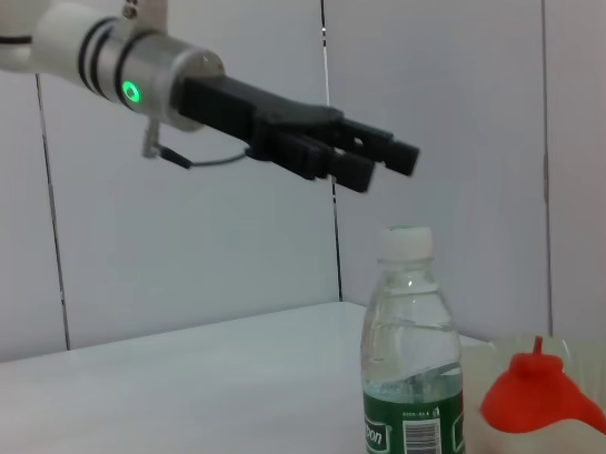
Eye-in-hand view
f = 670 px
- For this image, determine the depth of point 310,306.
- Around 1015 mm
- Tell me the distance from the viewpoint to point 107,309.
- Around 892 mm
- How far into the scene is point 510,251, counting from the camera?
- Around 736 mm
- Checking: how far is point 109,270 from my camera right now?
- Around 888 mm
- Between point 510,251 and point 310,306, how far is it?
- Around 366 mm
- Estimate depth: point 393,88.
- Around 871 mm
